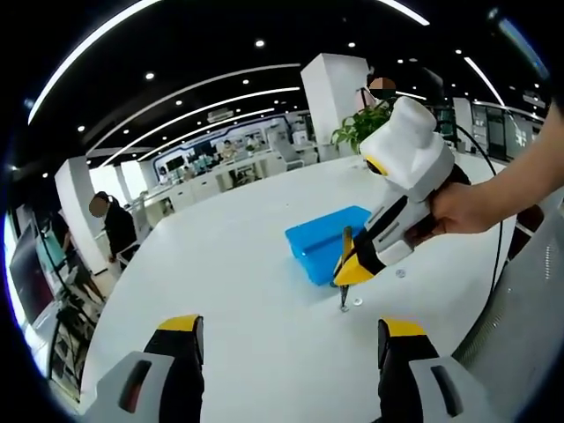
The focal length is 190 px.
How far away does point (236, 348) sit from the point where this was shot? 0.212 m.
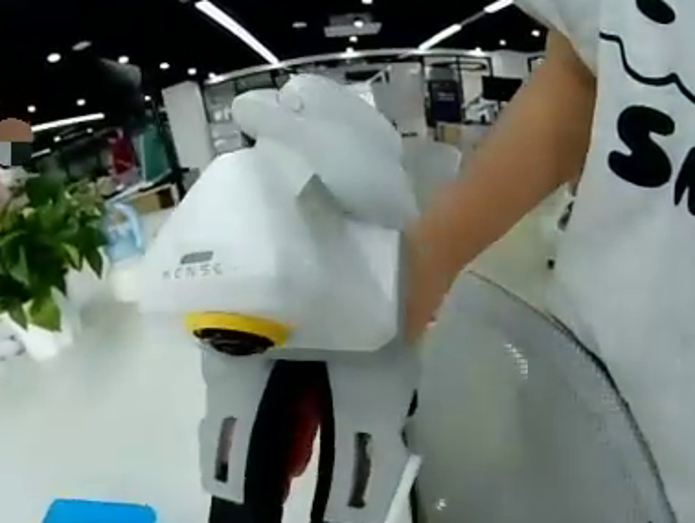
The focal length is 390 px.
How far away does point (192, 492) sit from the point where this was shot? 0.302 m.
